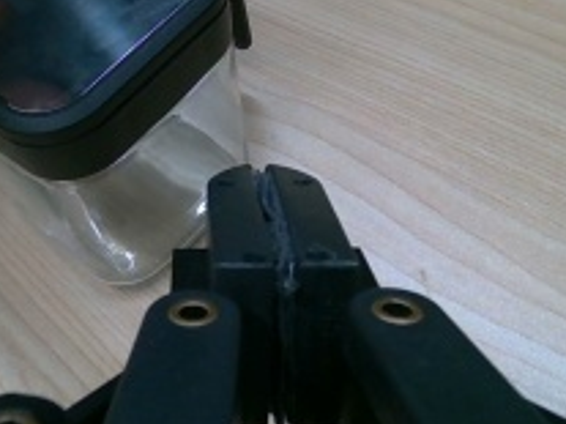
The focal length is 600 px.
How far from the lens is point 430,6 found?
270 mm

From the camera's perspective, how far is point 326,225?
89mm

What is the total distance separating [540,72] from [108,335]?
19.3cm

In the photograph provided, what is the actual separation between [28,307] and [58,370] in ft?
0.086

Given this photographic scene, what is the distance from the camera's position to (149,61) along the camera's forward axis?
135mm

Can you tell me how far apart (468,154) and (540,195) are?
27 millimetres

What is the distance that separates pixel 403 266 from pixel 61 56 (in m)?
0.126

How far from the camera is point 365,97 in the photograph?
24.2 centimetres

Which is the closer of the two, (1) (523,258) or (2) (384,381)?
(2) (384,381)

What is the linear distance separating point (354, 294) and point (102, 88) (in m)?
0.081

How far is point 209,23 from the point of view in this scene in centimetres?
14.5

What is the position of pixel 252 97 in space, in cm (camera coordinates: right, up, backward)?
(-1.3, 4.8, -24.5)

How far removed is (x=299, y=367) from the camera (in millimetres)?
79

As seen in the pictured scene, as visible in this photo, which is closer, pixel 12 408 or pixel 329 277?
pixel 12 408

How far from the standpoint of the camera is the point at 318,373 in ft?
0.261

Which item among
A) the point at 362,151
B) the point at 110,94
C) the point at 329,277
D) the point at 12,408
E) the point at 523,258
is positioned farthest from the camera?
the point at 362,151

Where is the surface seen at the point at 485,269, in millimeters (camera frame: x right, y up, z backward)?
(64, -18, -201)

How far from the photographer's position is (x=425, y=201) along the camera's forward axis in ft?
0.707

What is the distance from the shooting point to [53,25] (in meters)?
0.141

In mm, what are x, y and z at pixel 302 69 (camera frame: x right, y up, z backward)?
(8, 60, -252)

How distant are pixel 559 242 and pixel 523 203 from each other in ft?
0.055

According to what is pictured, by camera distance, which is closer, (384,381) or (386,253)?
(384,381)

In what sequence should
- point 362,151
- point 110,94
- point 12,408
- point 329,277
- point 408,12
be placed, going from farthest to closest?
point 408,12 > point 362,151 > point 110,94 > point 329,277 > point 12,408
